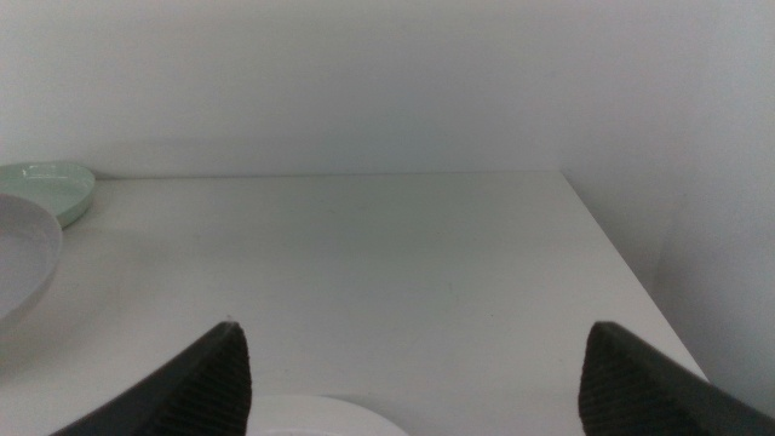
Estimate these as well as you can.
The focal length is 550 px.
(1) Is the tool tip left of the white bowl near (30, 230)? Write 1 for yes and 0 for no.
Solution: 0
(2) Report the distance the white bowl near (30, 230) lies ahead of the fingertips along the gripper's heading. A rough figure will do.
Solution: 31 cm.
